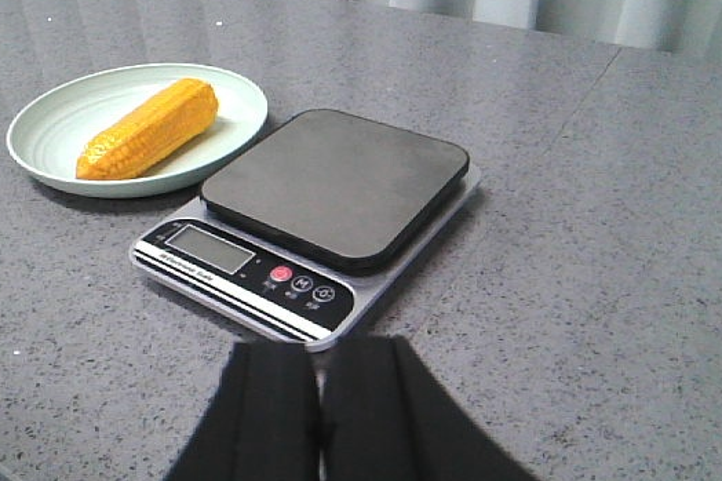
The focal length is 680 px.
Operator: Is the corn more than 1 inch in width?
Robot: yes
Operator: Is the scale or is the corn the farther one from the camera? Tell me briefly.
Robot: The corn is the more distant one.
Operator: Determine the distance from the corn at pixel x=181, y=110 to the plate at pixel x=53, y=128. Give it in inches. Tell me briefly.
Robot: The distance is about 4.9 inches.
